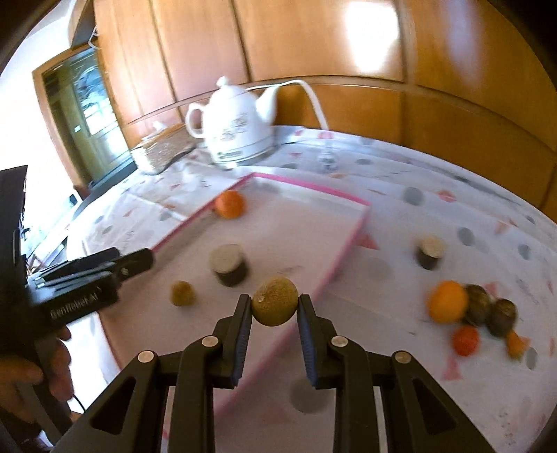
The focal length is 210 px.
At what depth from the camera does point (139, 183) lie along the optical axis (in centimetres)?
51.6

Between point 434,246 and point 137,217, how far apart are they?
1.590 feet

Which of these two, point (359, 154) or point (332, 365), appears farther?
point (359, 154)

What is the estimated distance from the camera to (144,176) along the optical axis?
0.547 m

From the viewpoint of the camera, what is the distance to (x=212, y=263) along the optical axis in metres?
0.202

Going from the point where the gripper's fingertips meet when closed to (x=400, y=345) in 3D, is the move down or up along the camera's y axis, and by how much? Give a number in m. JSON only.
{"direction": "down", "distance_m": 0.051}

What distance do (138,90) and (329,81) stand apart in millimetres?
923

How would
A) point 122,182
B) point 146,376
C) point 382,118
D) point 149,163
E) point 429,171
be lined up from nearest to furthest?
point 146,376 < point 429,171 < point 382,118 < point 149,163 < point 122,182

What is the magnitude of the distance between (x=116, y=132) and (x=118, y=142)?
0.657 feet

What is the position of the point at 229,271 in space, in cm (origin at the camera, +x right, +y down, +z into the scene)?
(-4.1, 2.7, 19.4)

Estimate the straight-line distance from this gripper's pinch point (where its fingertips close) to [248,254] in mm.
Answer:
115

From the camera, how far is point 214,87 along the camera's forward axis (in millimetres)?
505

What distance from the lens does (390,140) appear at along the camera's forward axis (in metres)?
0.361

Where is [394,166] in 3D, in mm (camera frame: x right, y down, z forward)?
(221, -137, 331)

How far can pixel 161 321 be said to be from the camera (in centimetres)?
19.0

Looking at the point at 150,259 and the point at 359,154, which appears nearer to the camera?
the point at 150,259

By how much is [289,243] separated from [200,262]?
0.347 ft

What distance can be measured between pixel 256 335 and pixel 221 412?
2.97 inches

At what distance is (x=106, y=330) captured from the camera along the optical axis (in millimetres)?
161

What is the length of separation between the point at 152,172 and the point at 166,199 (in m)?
0.223

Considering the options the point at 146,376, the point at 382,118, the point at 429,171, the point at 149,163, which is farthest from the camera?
the point at 149,163

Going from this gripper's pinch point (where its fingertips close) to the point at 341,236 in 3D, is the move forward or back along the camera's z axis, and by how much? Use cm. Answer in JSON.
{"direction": "forward", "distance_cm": 10.4}

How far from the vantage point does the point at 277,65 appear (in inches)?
14.59

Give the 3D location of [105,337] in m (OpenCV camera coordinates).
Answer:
(-0.169, 0.096, 0.150)

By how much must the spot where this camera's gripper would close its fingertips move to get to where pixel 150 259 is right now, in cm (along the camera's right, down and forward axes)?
(-10.5, -2.2, 2.9)

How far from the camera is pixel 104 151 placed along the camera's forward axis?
2504mm

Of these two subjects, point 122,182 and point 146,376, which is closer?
point 146,376
